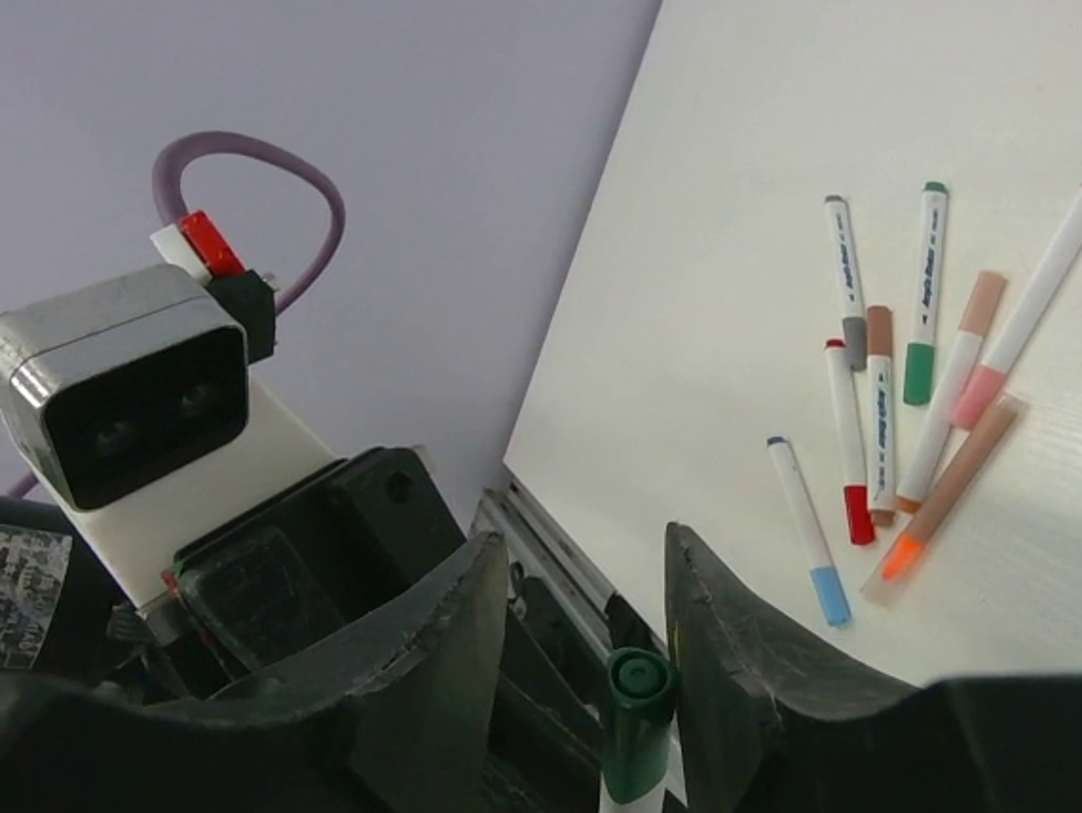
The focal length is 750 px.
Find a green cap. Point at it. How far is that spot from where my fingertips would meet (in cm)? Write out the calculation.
Where the fingertips would meet: at (584, 543), depth ≈ 14.9 cm
Green cap: at (917, 375), depth ≈ 38.1 cm
Forward = object depth − fingertip depth = 38.1 − 14.9 = 23.2 cm
Right of the fingertips ≈ 16.2 cm
Down from the fingertips ≈ -5.5 cm
Distance = √(forward² + right² + down²) = √(23.2² + 16.2² + (-5.5)²) = 28.8 cm
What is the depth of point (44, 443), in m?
0.15
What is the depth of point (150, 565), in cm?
17.4
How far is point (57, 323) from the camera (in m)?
0.15
